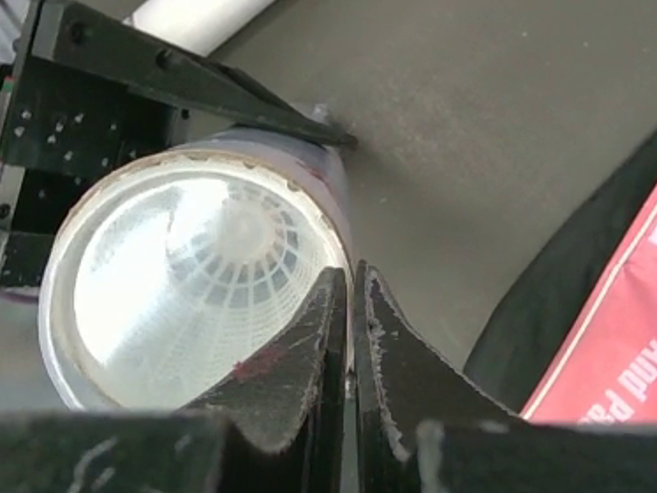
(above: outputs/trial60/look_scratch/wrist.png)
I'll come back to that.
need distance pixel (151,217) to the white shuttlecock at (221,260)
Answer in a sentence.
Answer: The vector from pixel (151,217) to the white shuttlecock at (221,260) has a length of 19 mm.
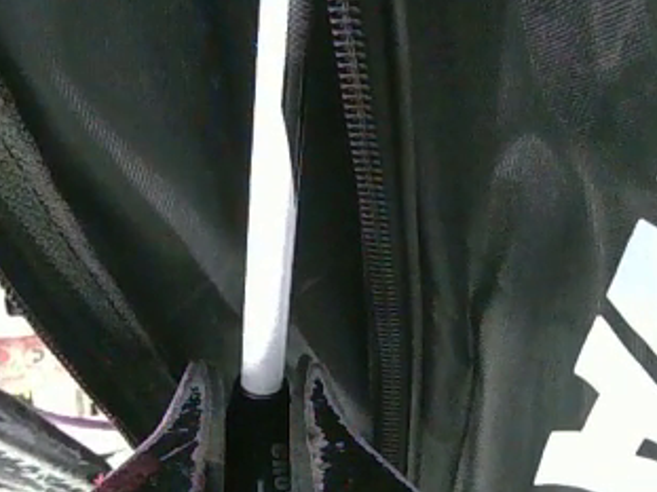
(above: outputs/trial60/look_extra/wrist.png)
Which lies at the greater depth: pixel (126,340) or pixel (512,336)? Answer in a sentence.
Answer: From the camera's viewpoint, the farther of pixel (126,340) and pixel (512,336) is pixel (512,336).
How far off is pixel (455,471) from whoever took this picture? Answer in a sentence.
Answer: From the lens, pixel (455,471) is about 195 mm away.
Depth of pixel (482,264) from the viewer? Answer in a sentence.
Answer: Pixel (482,264) is at a depth of 167 mm.
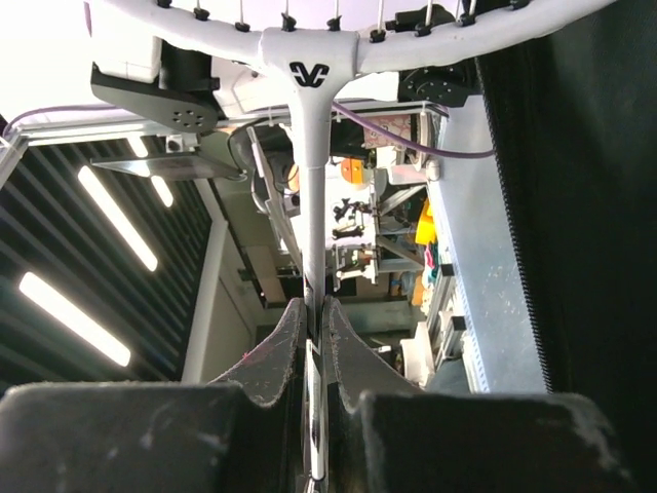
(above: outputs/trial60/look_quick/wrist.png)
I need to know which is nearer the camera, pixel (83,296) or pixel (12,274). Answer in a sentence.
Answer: Of pixel (83,296) and pixel (12,274), the lower depth value goes to pixel (12,274).
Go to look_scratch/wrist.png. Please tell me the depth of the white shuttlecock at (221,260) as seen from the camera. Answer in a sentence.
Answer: Relative to the camera, the white shuttlecock at (221,260) sits at a depth of 171 mm.
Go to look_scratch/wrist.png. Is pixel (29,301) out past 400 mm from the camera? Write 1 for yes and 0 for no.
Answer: 1
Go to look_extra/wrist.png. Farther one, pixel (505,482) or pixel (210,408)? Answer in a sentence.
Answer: When pixel (505,482) and pixel (210,408) are compared by camera distance, the farther is pixel (505,482).
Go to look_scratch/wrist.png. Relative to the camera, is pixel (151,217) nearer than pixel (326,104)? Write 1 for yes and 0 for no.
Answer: 1
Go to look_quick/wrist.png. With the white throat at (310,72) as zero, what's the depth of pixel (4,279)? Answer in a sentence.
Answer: Pixel (4,279) is more remote from the camera than the white throat at (310,72) by 2073 mm.
